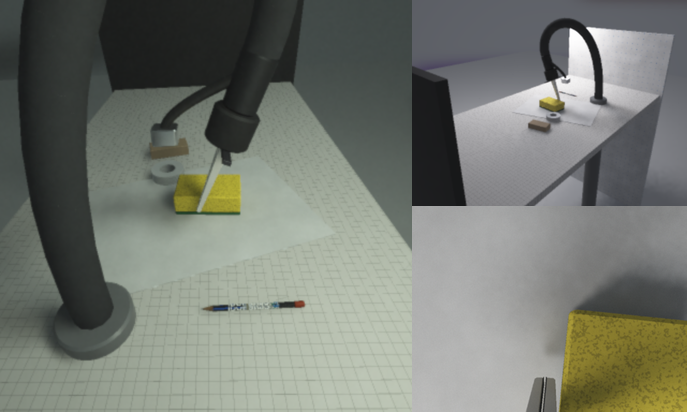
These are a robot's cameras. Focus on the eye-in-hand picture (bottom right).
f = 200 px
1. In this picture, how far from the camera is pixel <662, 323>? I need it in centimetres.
9.0
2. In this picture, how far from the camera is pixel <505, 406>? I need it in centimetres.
13.3
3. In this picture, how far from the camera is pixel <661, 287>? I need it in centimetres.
12.7
